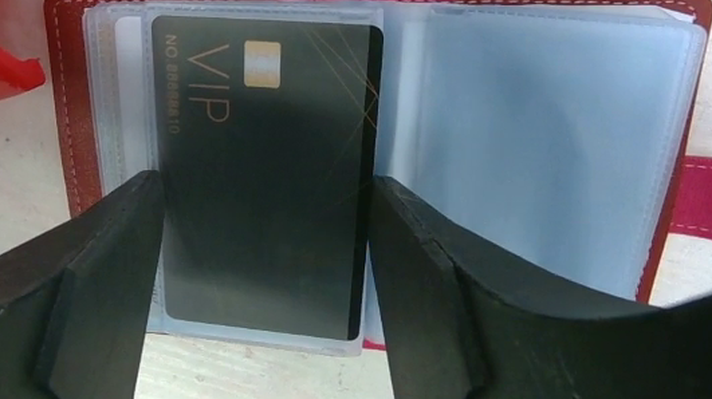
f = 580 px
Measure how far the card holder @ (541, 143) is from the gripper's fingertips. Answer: About 68 mm from the card holder @ (541, 143).
